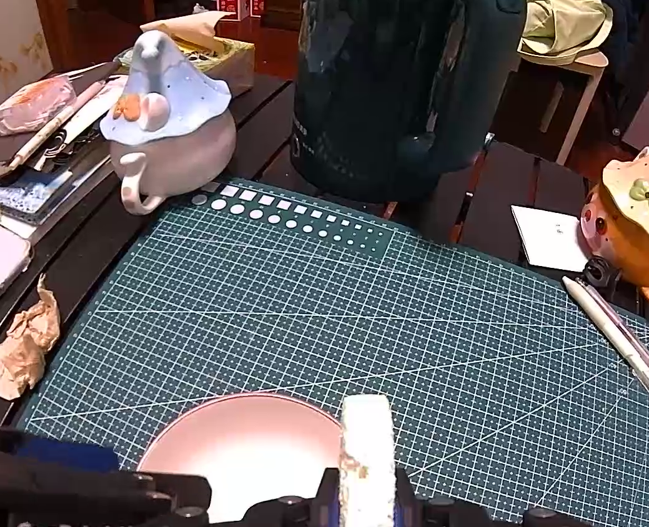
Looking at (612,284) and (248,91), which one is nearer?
(612,284)

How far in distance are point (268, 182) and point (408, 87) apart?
0.15m

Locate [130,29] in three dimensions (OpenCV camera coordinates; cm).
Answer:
(-96.0, -122.0, 197.1)

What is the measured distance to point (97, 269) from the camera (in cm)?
34.2

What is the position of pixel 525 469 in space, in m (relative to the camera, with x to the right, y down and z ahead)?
(0.124, 0.123, 0.245)

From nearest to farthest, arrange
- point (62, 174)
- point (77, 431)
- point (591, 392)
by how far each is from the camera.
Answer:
point (77, 431), point (591, 392), point (62, 174)

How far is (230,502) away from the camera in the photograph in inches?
7.93

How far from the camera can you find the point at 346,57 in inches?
12.60

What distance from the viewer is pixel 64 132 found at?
368 millimetres

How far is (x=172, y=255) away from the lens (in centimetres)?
34.7

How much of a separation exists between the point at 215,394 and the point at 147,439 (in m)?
0.05

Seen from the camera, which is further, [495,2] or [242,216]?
[242,216]

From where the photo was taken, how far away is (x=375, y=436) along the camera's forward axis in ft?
0.35

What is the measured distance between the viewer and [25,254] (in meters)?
0.34

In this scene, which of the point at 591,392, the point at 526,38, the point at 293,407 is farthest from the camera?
the point at 526,38

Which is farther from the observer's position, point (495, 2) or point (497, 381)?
point (497, 381)

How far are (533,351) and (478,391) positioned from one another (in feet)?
0.19

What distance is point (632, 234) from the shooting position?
1.036 feet

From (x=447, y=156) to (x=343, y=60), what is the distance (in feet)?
0.34

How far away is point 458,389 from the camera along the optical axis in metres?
0.28

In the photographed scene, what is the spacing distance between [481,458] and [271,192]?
0.882 feet

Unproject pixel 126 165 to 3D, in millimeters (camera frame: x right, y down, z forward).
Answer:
(-147, -80, 323)

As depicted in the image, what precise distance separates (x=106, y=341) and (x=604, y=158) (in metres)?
1.60
